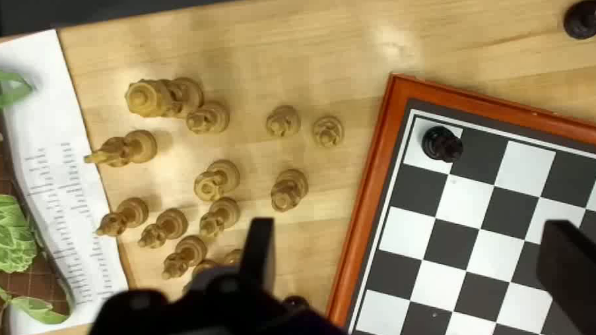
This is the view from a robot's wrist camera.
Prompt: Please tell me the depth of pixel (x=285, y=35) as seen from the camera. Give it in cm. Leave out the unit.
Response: 42.9

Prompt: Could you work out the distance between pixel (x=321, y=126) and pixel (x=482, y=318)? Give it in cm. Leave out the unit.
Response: 22.6

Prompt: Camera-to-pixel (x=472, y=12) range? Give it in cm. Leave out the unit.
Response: 40.6

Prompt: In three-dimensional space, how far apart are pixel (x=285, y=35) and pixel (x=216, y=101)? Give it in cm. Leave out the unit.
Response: 8.5

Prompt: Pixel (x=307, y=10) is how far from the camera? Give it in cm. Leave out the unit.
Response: 42.4

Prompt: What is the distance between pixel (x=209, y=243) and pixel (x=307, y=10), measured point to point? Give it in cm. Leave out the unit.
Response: 23.0

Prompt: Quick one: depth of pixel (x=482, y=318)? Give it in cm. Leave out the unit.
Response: 42.3

